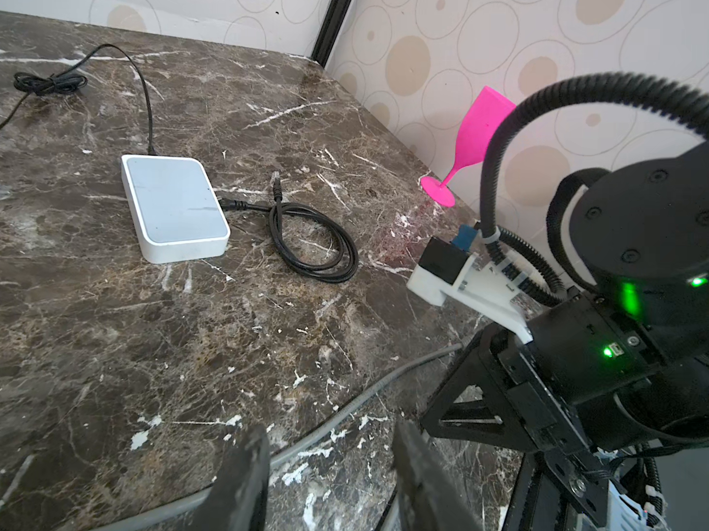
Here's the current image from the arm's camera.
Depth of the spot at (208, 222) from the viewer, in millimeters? 280
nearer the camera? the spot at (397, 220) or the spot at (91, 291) spot at (91, 291)
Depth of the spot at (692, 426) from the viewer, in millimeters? 298
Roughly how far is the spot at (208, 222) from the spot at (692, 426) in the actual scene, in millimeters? 441
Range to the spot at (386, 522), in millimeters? 232
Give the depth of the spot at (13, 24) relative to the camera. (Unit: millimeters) 334
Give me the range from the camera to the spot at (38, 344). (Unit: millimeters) 187
